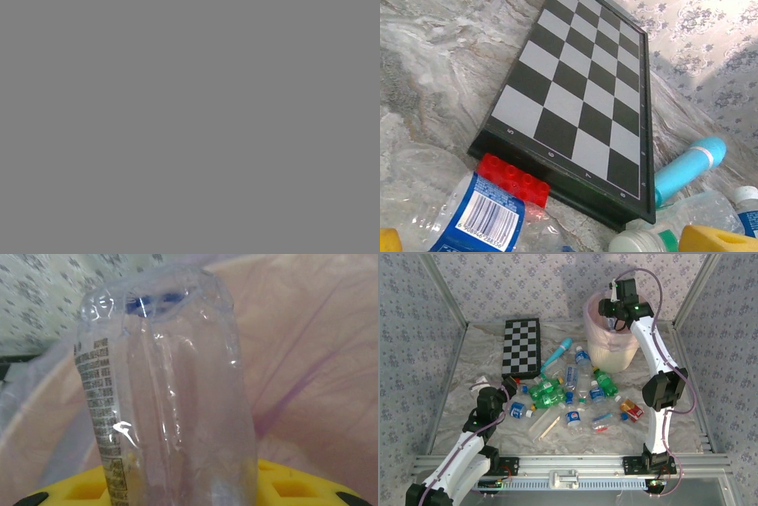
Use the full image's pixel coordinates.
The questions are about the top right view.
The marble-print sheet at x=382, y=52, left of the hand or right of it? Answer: Left
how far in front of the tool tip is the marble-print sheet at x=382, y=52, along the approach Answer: 0.188 metres
